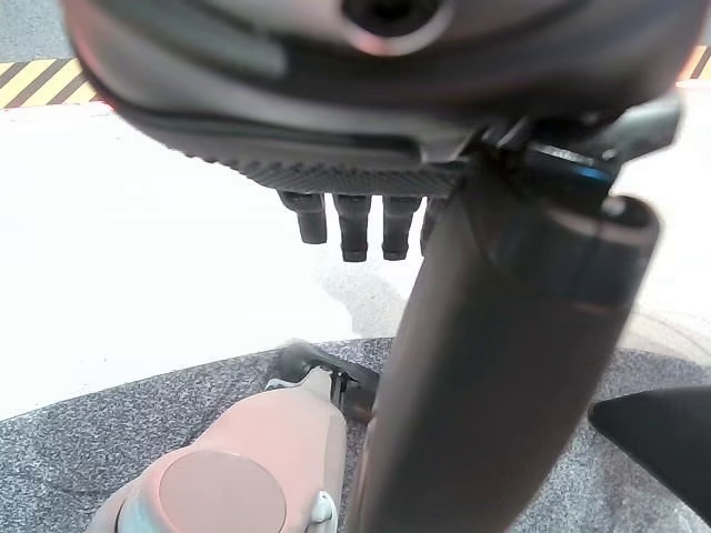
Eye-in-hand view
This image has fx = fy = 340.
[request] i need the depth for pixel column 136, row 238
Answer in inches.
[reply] 18.8in from the camera.
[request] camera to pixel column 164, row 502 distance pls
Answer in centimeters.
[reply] It's roughly 14.7cm from the lens.
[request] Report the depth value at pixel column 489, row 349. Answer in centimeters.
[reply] Its depth is about 6.7cm.
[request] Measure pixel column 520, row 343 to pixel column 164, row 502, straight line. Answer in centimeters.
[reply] Roughly 16.8cm in a straight line.
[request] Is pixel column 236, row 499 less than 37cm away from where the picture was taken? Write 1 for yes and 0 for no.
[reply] 1
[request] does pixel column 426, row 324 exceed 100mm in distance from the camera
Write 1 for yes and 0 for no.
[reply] 0
